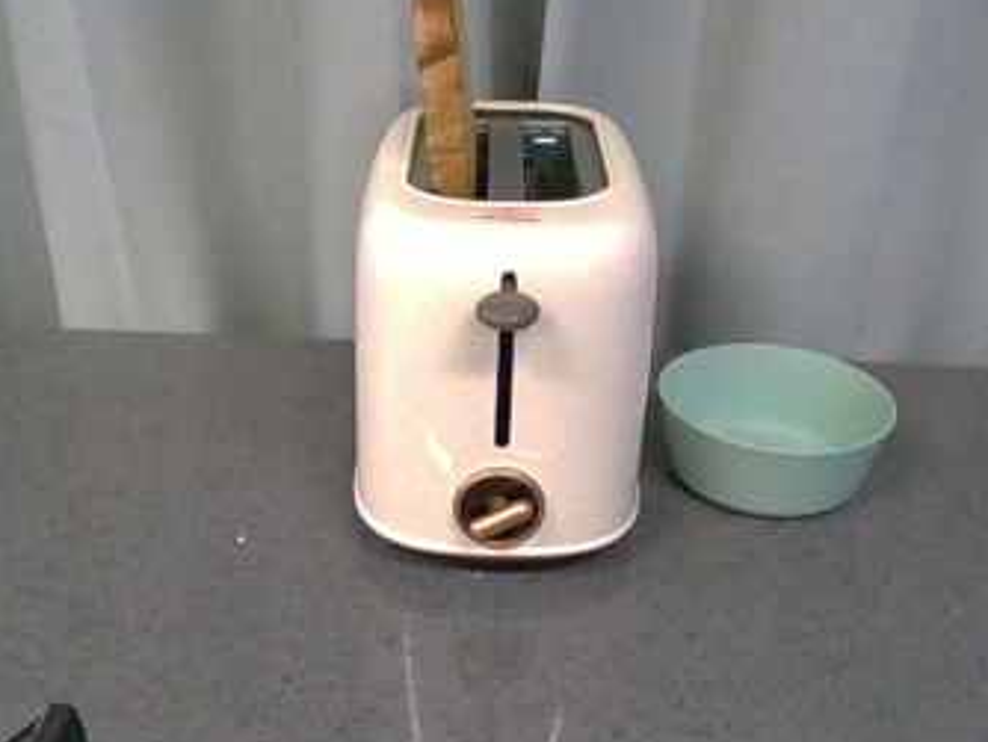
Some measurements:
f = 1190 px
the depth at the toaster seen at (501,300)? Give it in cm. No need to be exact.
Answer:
45 centimeters.
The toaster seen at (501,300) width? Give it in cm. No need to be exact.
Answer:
12 centimeters.
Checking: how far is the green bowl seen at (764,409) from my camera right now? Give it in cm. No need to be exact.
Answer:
67 centimeters.
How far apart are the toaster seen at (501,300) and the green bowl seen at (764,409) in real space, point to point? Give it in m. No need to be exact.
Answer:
0.28 meters.
